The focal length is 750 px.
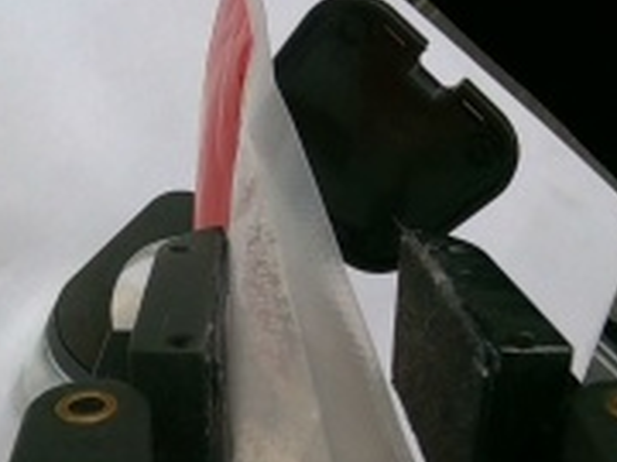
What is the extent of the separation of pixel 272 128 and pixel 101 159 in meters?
0.217

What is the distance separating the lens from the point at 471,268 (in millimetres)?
99

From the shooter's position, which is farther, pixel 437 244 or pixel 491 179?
pixel 491 179

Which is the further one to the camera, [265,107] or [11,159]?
[11,159]

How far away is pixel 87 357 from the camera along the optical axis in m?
0.199

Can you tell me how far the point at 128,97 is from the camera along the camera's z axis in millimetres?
346

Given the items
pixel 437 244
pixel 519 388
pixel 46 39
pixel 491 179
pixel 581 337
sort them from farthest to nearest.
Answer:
pixel 581 337
pixel 46 39
pixel 491 179
pixel 437 244
pixel 519 388

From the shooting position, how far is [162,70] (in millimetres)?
361

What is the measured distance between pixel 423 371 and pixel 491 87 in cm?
39.6

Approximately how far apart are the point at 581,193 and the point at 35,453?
44.6cm

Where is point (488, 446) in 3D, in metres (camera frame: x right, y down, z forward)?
(0.019, 0.023, 0.080)

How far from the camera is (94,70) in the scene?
34.3cm

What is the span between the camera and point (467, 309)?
0.088m

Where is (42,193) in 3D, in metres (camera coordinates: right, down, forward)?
(-0.111, -0.016, 0.304)

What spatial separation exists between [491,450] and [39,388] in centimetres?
22.3

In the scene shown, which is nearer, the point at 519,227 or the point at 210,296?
the point at 210,296

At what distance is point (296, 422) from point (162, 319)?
0.063 ft

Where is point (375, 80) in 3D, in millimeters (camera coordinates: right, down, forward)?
(17, -40, 205)

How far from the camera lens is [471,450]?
82 millimetres

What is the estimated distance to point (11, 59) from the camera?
324 millimetres

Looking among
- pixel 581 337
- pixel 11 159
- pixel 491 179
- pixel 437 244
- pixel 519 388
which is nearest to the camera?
pixel 519 388

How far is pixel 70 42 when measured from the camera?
34.3cm

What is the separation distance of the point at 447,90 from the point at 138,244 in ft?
0.323
